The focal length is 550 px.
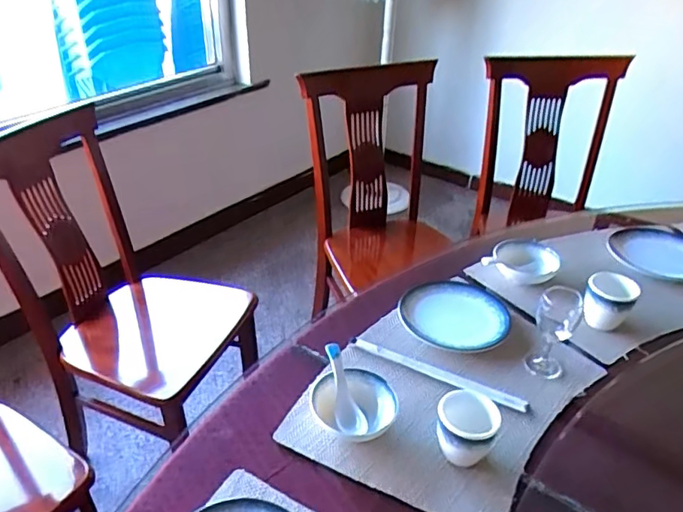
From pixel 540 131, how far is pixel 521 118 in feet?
0.30

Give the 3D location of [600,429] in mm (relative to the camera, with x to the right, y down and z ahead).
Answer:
(369, 248, 814)

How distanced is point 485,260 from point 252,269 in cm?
162.4

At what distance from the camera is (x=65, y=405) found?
1.43 metres

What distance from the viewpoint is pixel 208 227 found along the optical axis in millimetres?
2632

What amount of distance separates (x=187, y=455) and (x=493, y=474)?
1.274 ft

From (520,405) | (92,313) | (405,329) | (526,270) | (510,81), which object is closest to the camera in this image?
(520,405)

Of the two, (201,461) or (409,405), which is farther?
(409,405)

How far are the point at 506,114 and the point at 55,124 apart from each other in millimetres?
1500

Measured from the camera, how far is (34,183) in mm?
1235

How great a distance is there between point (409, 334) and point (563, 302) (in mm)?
238

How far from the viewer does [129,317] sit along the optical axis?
1.61 metres

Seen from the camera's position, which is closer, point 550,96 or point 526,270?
point 526,270

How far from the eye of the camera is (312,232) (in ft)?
8.51

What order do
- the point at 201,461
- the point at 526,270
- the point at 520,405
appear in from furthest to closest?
1. the point at 526,270
2. the point at 520,405
3. the point at 201,461

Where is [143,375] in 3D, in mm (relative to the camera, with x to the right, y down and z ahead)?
(-668, 403, 1786)

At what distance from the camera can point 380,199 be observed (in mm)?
2020

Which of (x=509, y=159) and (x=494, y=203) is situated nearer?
(x=509, y=159)

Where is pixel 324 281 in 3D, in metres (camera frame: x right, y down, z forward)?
(-0.066, 0.096, 2.012)

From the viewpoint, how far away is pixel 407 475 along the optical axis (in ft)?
2.25

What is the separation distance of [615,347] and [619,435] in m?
0.18

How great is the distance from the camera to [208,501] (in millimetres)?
634

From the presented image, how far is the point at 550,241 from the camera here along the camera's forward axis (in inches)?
46.31
